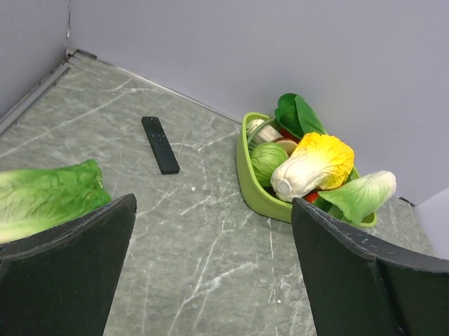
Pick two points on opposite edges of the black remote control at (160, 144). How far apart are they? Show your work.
True span ≈ 4.0 cm
Opposite edges: (151, 148), (168, 141)
Span in pixels = sqrt((168 - 151)^2 + (148 - 141)^2) = 18 px
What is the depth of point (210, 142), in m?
0.662
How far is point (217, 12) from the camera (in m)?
0.591
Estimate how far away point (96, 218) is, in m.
0.107
